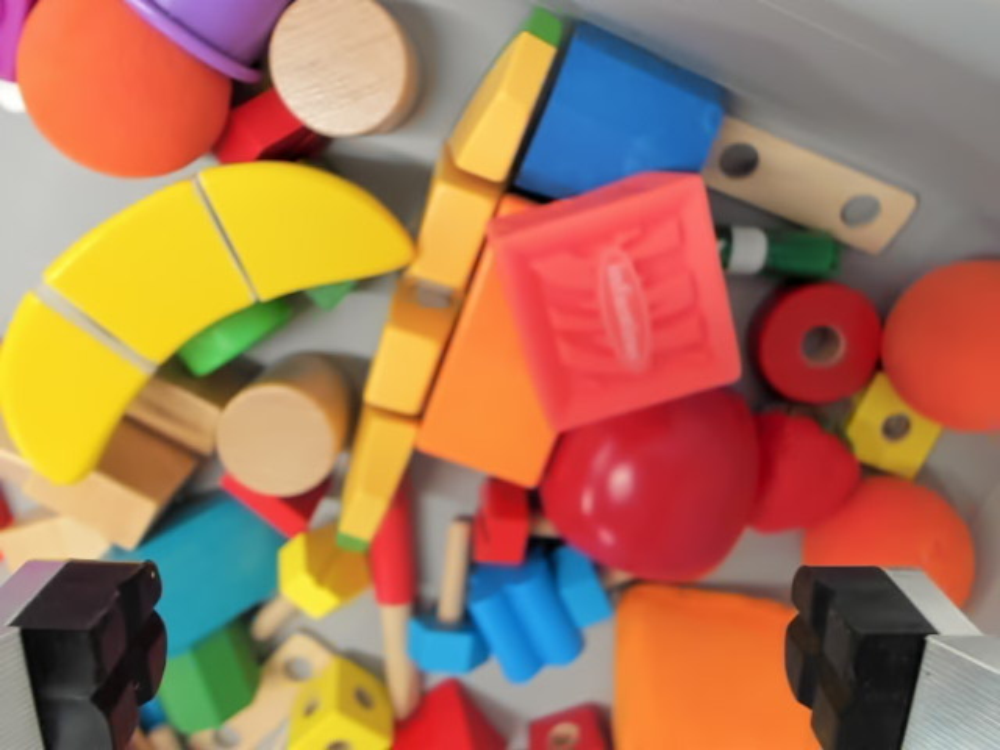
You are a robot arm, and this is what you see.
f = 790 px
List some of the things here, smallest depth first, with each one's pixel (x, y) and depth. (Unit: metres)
orange ball: [113, 94], 0.227 m
green wooden block: [542, 24], 0.240 m
blue wooden block: [616, 110], 0.241 m
red toy apple: [666, 491], 0.257 m
orange ball: [941, 350], 0.269 m
orange wooden block: [485, 414], 0.270 m
green wooden block: [327, 297], 0.278 m
green wooden block: [227, 339], 0.279 m
wooden cylinder: [285, 433], 0.281 m
red toy apple: [808, 472], 0.286 m
orange ball: [888, 521], 0.289 m
wooden strip with holes: [747, 163], 0.293 m
blue wooden block: [216, 560], 0.311 m
blue wooden block: [583, 594], 0.314 m
green wooden block: [202, 688], 0.317 m
blue wooden block: [457, 649], 0.320 m
orange wooden block: [699, 669], 0.321 m

